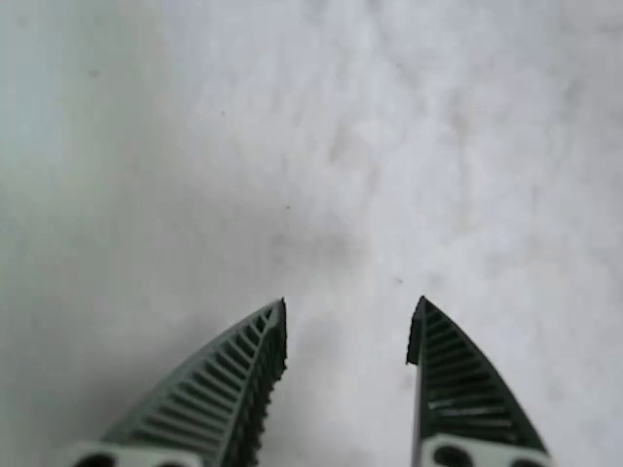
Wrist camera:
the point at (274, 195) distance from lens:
14 cm.
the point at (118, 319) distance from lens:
15 cm.
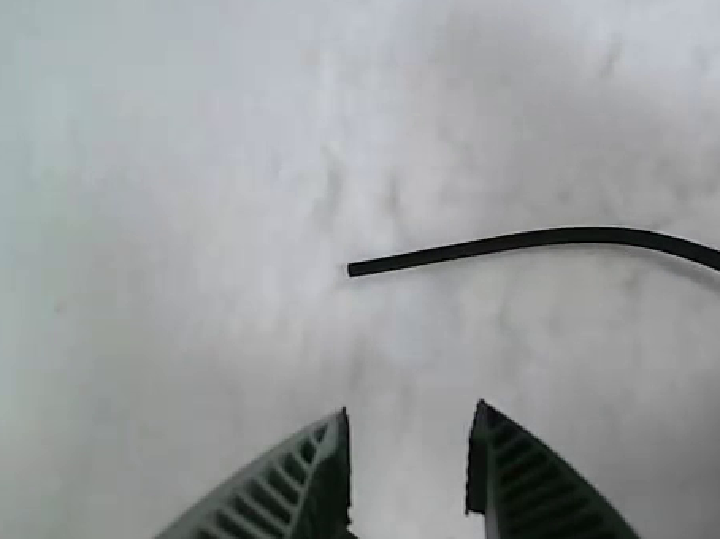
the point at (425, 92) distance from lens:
19 cm.
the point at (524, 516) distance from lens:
10 cm.
